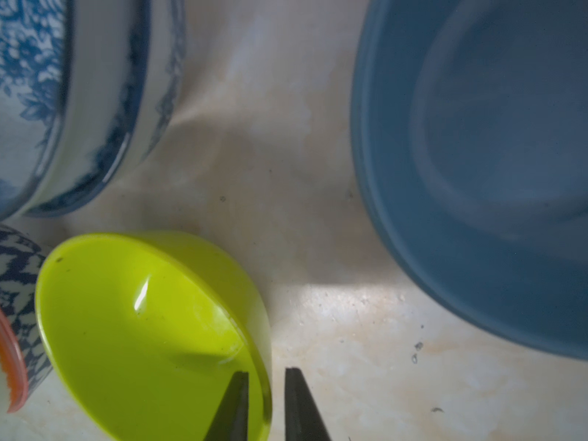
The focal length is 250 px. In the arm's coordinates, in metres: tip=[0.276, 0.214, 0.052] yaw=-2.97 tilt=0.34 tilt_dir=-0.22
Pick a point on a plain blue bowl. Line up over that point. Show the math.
Plain blue bowl: at (504, 172)
Going straight down, the gripper lands at: (264, 371)
Gap right in the picture ≈ 0.072 m
Gap up in the picture ≈ 0.070 m
Picture right, in the arm's axes = (cos(yaw), sin(yaw)) = (cos(-2.97), sin(-2.97)) = (-0.985, -0.171)
Picture up, in the arm's axes = (-sin(yaw), cos(yaw)) = (0.171, -0.985)
Move = gap right * picture right + gap up * picture up = 0.072 * (-0.985, -0.171) + 0.070 * (0.171, -0.985) = (-0.059, -0.081) m
Goal = tip + move = (0.276, 0.214) + (-0.059, -0.081) = (0.217, 0.133) m
Distance to move = sqrt((-0.059)^2 + (-0.081)^2) = 0.100 m
Lined up before the move (within 0.02 m)? 0.100 >= 0.02, so no
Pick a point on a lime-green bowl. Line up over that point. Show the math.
Lime-green bowl: at (141, 335)
Going straight down, the gripper lands at: (264, 371)
Gap right in the picture ≈ -0.082 m
Gap up in the picture ≈ -0.024 m (as if seen from straight overhead; perspective puts the point's pixel above the landing spot)
Picture right, in the arm's axes = (cos(yaw), sin(yaw)) = (cos(-2.97), sin(-2.97)) = (-0.985, -0.171)
Picture up, in the arm's axes = (-sin(yaw), cos(yaw)) = (0.171, -0.985)
Move = gap right * picture right + gap up * picture up = -0.082 * (-0.985, -0.171) + (-0.024) * (0.171, -0.985) = (0.077, 0.038) m
Goal = tip + move = (0.276, 0.214) + (0.077, 0.038) = (0.353, 0.252) m
Distance to move = sqrt(0.077^2 + 0.038^2) = 0.086 m
Lined up before the move (within 0.02 m)? 0.086 >= 0.02, so no
